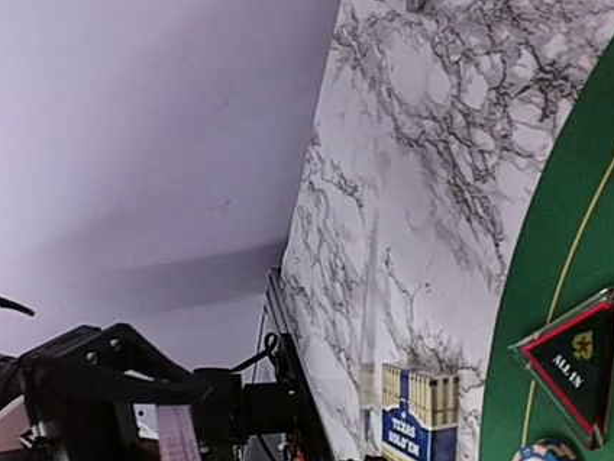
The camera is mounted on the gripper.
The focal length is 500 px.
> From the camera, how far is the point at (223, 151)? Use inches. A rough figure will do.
Depth: 24 inches.
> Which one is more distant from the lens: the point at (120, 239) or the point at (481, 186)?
The point at (120, 239) is the farther one.
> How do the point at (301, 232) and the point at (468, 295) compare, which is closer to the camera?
Going with the point at (468, 295).
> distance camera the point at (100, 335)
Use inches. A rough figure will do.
About 10 inches from the camera.
